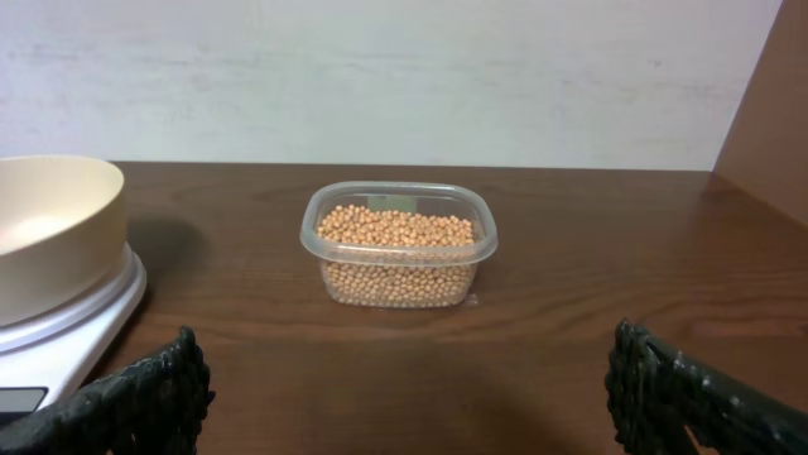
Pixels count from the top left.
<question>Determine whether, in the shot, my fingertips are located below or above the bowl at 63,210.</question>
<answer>Below.</answer>
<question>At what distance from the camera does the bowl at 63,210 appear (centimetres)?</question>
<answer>Approximately 34.9 cm.</answer>
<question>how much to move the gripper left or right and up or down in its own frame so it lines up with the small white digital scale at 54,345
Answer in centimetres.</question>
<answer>23.5 cm left, then 11.7 cm down.</answer>
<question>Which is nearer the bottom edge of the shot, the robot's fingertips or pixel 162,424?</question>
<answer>Pixel 162,424.</answer>
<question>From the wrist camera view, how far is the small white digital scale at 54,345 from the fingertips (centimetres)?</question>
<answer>Approximately 29.9 cm.</answer>
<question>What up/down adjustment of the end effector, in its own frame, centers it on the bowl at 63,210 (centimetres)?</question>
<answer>6.2 cm down.</answer>
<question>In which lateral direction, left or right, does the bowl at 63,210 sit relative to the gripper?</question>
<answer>Left.</answer>
